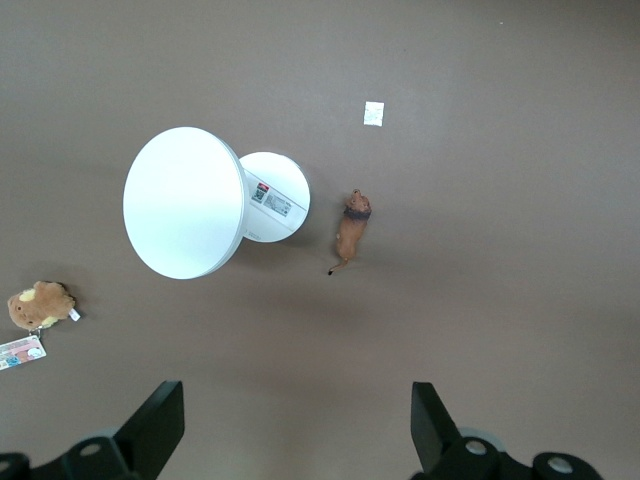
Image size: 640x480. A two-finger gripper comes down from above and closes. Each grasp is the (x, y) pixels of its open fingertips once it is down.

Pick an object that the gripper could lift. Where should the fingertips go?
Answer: [[30, 278], [62, 326]]

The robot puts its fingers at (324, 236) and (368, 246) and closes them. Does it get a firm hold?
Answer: Yes

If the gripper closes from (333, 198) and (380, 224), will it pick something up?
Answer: Yes

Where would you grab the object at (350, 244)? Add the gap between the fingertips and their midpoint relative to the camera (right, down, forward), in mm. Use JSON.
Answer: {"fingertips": [[337, 218], [369, 227]], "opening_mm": 44, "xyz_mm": [39, -28, 497]}

